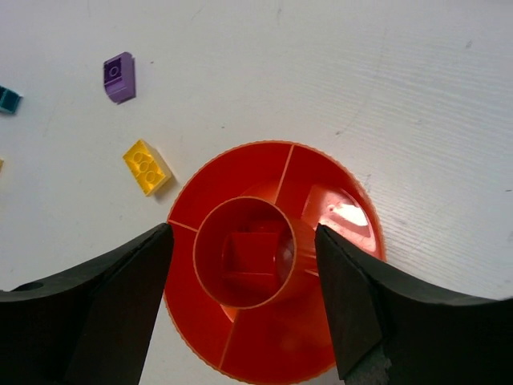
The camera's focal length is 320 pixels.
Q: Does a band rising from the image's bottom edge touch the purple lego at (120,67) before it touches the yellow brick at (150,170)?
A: no
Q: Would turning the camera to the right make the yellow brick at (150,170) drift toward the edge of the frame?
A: yes
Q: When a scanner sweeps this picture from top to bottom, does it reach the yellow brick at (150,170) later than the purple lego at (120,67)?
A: yes
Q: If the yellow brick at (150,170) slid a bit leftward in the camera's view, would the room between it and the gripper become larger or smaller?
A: larger
